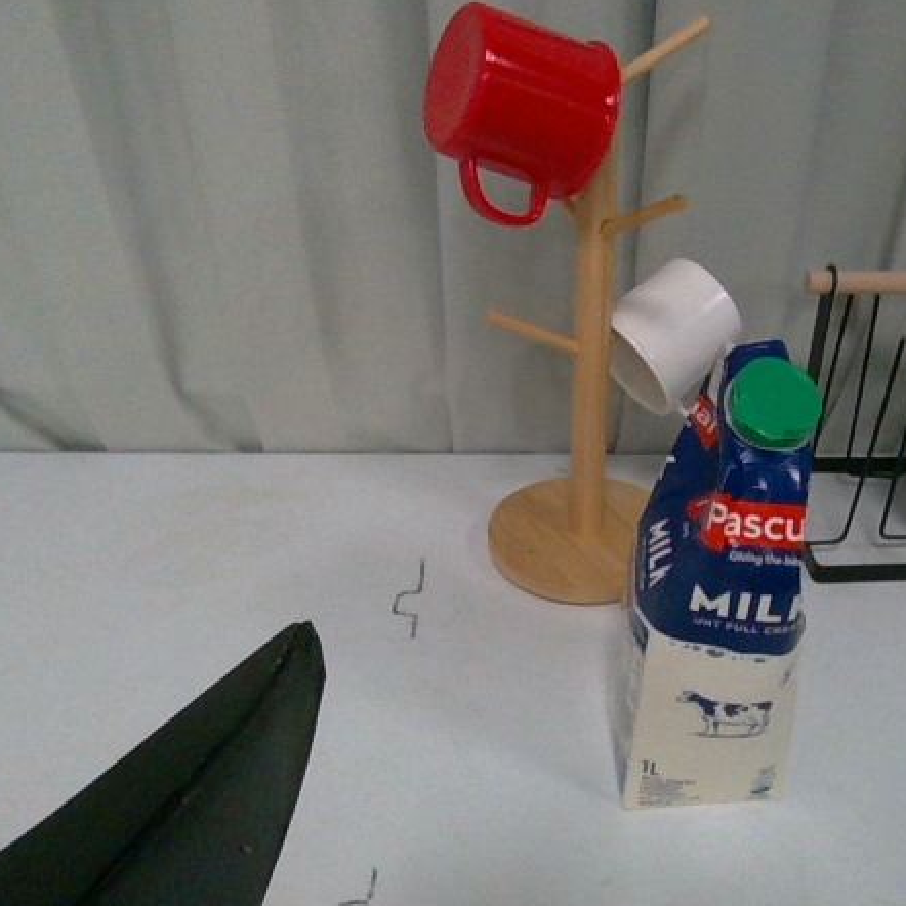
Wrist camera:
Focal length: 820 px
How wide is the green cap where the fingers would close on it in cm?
roughly 3.1 centimeters
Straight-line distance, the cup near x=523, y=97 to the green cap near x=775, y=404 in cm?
roughly 18.3 centimeters
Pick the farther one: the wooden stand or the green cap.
the wooden stand
